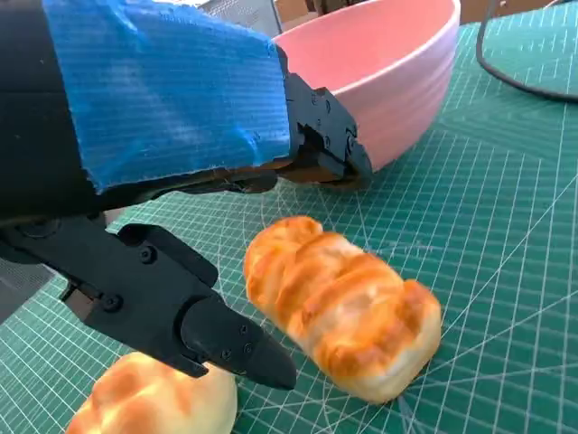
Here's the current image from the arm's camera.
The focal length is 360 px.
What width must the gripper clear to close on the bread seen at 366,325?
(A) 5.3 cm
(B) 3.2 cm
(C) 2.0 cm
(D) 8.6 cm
A
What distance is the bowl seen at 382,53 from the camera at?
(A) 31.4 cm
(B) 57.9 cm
A
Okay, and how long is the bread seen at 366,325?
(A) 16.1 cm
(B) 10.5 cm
B
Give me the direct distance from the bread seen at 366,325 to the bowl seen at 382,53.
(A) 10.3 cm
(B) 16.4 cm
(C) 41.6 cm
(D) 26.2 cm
D
